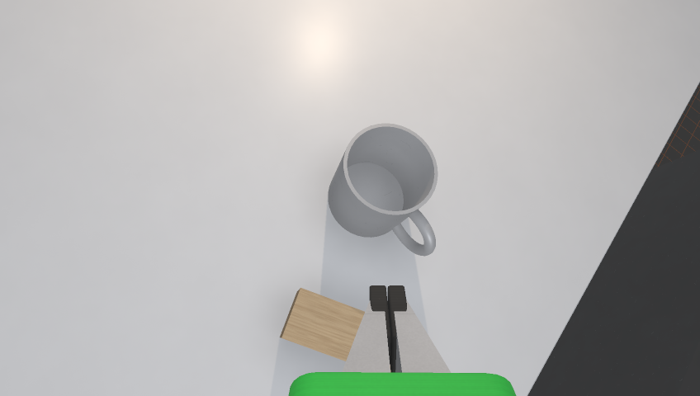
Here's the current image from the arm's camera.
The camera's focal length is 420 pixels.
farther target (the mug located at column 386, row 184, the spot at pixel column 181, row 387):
The mug located at column 386, row 184
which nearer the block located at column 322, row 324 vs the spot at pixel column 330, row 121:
The block located at column 322, row 324
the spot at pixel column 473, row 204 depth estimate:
43.7 cm
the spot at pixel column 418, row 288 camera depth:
39.9 cm
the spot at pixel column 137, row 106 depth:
39.8 cm
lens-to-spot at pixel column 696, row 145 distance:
142.5 cm
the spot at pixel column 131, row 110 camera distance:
39.5 cm
